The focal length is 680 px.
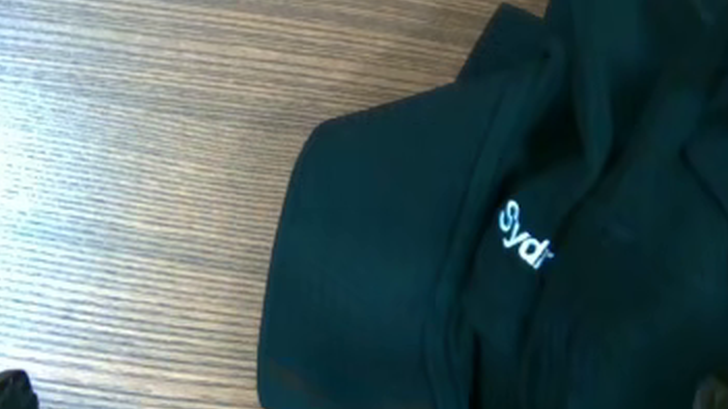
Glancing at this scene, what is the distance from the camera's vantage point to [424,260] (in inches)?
8.69

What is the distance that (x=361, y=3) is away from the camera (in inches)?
10.01

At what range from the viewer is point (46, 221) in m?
0.23

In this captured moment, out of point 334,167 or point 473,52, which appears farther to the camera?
point 473,52

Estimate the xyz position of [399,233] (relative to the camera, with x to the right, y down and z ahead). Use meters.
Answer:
(0.012, 0.009, 0.223)

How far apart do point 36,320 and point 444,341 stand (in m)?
0.14

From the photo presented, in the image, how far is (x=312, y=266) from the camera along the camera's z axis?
22.3 cm

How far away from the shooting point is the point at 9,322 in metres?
0.23

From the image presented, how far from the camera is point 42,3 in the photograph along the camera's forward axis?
0.780 feet

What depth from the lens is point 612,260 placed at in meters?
0.23

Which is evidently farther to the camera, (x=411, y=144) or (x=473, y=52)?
(x=473, y=52)

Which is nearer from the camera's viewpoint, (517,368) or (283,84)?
(517,368)

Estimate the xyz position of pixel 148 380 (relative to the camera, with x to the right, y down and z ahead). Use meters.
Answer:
(-0.072, 0.059, 0.229)

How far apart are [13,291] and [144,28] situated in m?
0.10

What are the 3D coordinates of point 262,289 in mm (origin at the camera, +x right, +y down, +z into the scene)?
(-35, 29, 237)

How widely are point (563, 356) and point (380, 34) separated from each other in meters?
0.13

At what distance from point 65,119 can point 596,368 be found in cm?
19.9

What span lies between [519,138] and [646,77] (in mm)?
54

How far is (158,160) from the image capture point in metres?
0.24

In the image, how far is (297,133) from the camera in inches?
9.65

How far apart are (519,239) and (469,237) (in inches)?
0.68
